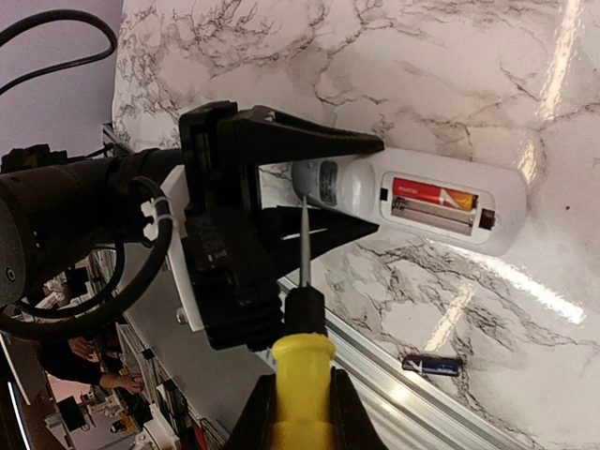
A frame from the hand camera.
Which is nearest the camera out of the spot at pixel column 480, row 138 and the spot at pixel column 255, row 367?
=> The spot at pixel column 480, row 138.
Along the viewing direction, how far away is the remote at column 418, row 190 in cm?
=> ~15.4 centimeters.
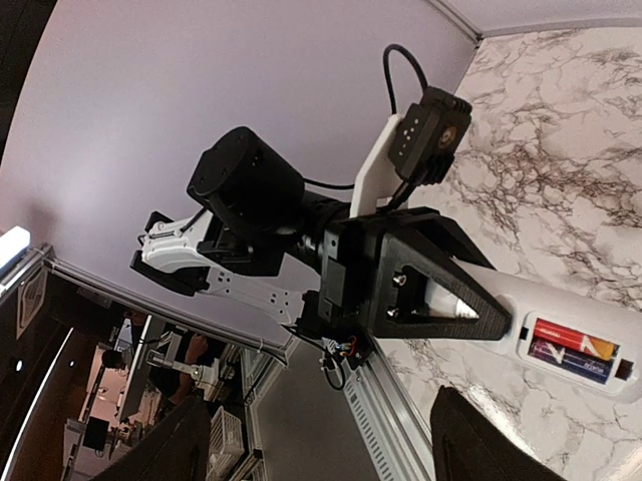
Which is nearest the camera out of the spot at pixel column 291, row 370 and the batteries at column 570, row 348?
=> The batteries at column 570, row 348.
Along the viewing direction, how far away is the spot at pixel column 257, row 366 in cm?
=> ~111.6 centimeters.
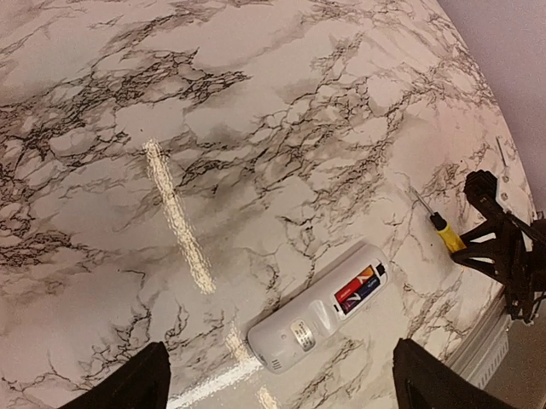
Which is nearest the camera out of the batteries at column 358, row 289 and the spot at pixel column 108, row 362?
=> The spot at pixel column 108, row 362.
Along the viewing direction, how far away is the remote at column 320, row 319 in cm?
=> ~21.0 centimeters.
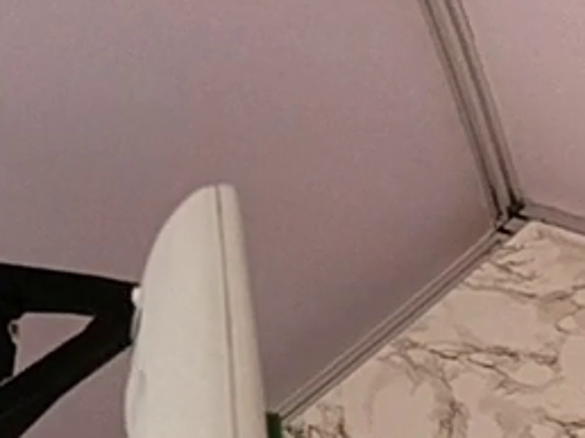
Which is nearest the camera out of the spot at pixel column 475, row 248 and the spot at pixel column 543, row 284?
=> The spot at pixel column 543, row 284.
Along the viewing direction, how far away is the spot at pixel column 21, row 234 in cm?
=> ~62.8 centimeters.
